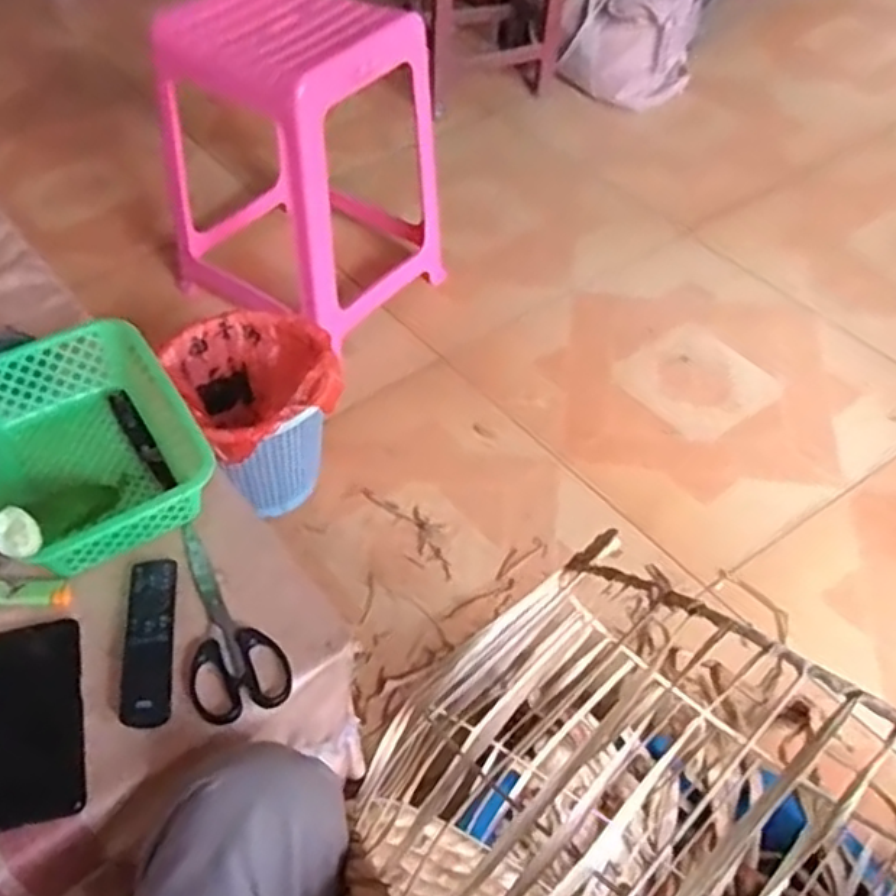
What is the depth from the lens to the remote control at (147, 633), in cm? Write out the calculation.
Edge pixels: (152, 559), (143, 729)
Real size across the view ≈ 13.5 cm
Apparent size = sqrt((152 - 143)^2 + (729 - 559)^2) = 170 px
Focal length ≈ 870 px
Depth = focal length * real size / apparent size = 870 * 13.5 / 170 = 69.1 cm
